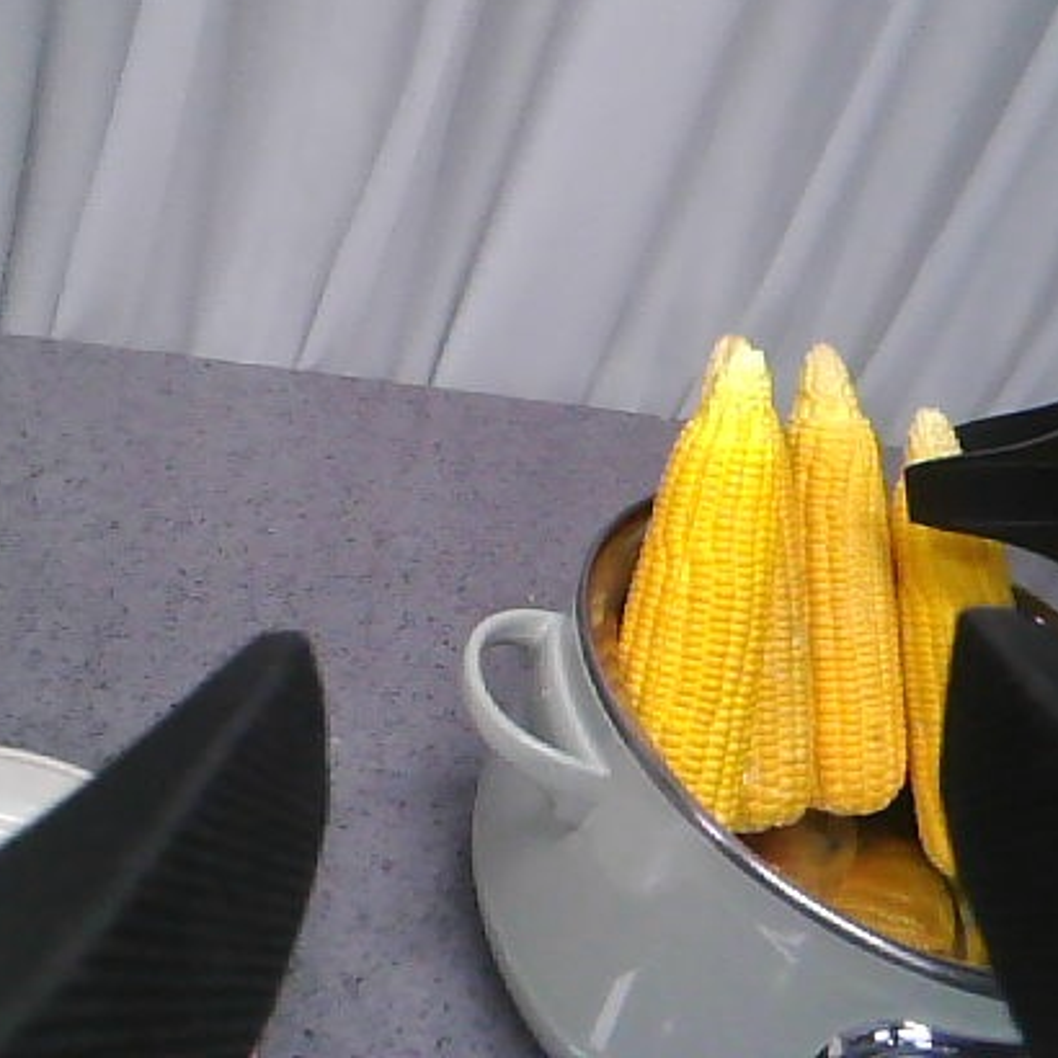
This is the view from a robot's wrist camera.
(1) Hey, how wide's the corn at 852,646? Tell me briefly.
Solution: Something like 1.3 inches.
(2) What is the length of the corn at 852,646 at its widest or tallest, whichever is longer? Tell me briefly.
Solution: around 7.1 inches
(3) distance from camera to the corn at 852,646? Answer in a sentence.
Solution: It's roughly 19.1 inches from the lens.
